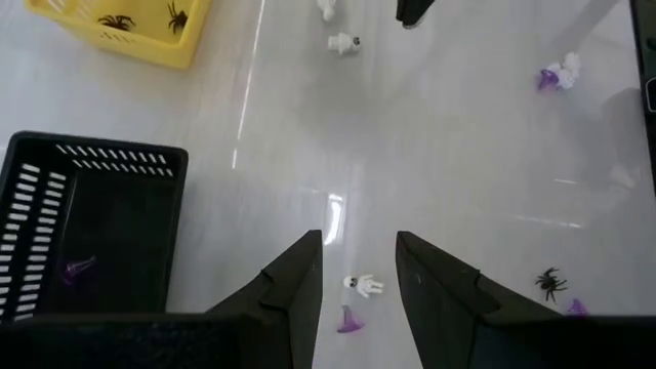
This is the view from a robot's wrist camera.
Question: Suppose the gripper grabbed at its current spot and missed the black spider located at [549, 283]; from the camera's view, was the black spider to the right or left of the miss?
Answer: right

Question: To check whether a tray fits between them, you run a ruler from the white skeleton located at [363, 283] toward the black spider. Which way in the picture does it point, right or left?
Answer: right

